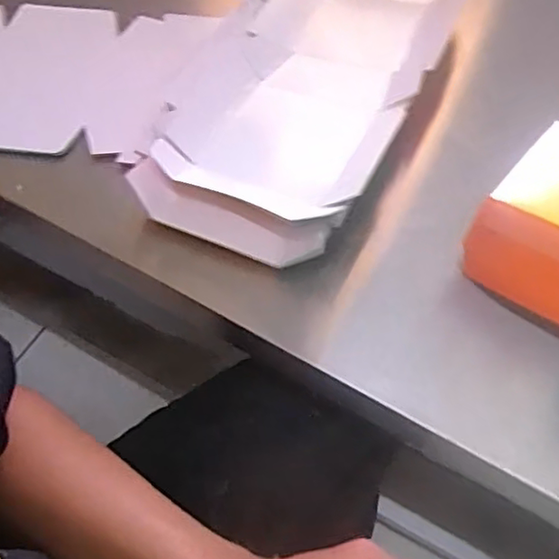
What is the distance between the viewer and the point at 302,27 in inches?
21.94

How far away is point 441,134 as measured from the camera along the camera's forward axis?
1257 millimetres

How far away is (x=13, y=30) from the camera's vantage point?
0.599m

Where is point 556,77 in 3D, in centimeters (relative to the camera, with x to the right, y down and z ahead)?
(50.4, -36.8, 111.7)

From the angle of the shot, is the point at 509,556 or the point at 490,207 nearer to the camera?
the point at 490,207

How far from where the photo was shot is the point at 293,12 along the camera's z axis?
560mm

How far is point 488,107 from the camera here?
3.955ft

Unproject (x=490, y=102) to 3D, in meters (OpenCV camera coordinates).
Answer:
(0.408, -0.343, 1.194)

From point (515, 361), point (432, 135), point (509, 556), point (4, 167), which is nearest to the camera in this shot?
point (515, 361)

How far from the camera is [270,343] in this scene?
44.6 centimetres

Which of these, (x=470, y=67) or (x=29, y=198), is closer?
(x=29, y=198)

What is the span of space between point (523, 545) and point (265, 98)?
72.5 centimetres

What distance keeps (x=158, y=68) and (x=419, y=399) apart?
381 mm

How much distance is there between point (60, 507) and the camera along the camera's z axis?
1.312 feet

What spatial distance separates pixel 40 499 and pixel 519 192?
14.79 inches

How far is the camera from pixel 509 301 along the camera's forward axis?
0.440 meters

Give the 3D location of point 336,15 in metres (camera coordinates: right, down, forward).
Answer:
(0.053, -0.242, 0.570)

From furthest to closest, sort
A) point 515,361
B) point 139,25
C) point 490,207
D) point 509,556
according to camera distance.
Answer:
point 509,556 → point 139,25 → point 515,361 → point 490,207

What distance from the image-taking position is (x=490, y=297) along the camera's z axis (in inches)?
17.73

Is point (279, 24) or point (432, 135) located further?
point (432, 135)

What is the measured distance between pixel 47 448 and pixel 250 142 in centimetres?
28.4

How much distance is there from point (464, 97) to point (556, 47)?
0.582ft

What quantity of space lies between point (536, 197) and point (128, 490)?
33.9cm
